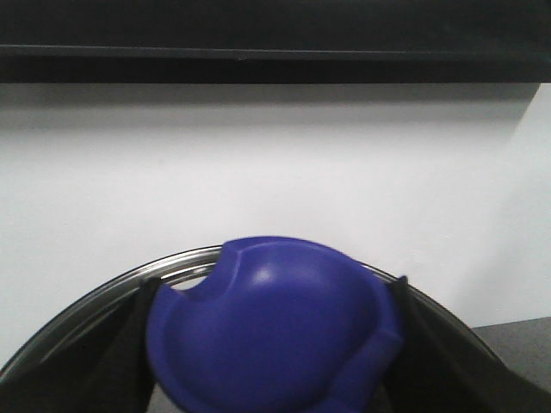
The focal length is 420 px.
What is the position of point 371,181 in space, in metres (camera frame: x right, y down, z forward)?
(0.093, -0.007, 0.412)

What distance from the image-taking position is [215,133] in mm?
362

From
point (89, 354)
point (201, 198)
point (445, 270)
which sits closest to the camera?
point (89, 354)

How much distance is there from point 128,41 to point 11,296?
0.847 ft

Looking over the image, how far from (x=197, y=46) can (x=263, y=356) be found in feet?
0.726

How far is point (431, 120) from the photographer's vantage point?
0.401 meters

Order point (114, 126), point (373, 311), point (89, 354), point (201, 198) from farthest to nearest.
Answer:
point (201, 198) → point (114, 126) → point (373, 311) → point (89, 354)

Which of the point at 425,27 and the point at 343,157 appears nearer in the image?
the point at 425,27

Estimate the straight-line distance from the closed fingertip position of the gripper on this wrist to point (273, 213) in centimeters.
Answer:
28.6

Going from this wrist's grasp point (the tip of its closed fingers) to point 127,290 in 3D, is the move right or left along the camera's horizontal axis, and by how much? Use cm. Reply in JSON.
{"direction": "left", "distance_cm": 3.4}

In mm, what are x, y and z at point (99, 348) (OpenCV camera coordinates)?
(-34, 30, 82)

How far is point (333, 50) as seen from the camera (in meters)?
0.294

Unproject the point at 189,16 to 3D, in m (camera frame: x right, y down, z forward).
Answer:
(-0.056, -0.113, 0.280)

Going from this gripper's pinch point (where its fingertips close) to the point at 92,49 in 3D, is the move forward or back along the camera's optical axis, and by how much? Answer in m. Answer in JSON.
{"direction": "forward", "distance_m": 0.141}

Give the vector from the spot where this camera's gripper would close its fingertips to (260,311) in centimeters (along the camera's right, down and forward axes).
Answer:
(-0.4, -0.2, -0.9)

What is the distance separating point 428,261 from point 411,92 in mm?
188

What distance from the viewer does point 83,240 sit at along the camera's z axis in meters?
0.370

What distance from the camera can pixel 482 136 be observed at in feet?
1.375

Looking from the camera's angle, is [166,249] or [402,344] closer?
[402,344]

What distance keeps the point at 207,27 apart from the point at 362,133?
17.6cm

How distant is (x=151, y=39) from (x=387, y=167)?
0.245m

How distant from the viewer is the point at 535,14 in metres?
0.350

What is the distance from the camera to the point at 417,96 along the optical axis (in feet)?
1.279

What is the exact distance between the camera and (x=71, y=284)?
0.383 meters

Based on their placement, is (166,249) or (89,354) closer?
(89,354)

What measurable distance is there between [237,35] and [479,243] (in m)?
0.350

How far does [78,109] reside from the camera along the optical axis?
0.331 metres
